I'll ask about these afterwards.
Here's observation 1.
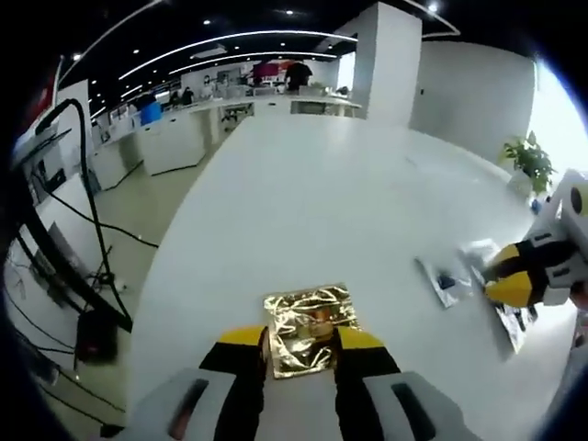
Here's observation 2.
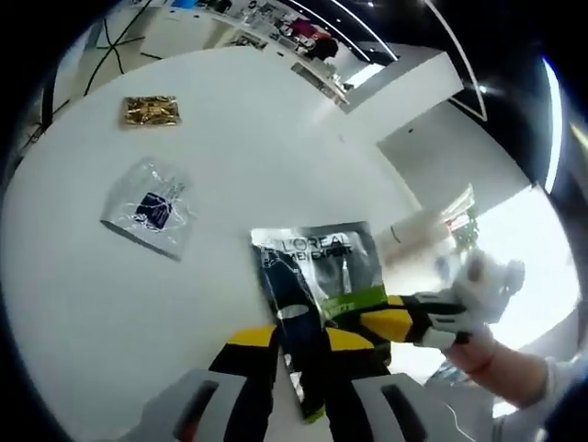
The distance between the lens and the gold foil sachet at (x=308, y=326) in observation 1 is 0.120 m.
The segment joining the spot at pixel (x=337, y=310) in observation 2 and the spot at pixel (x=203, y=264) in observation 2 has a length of 0.107 m.
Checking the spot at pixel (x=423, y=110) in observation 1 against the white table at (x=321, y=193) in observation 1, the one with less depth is the white table at (x=321, y=193) in observation 1.
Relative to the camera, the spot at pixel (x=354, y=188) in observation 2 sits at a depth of 0.352 m.
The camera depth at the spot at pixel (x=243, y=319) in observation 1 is 0.127 m.
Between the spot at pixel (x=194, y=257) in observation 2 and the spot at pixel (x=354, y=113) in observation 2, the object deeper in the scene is the spot at pixel (x=354, y=113) in observation 2.
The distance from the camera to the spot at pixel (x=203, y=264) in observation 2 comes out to 0.111 m.
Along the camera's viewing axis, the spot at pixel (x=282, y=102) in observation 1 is 1.689 m out.
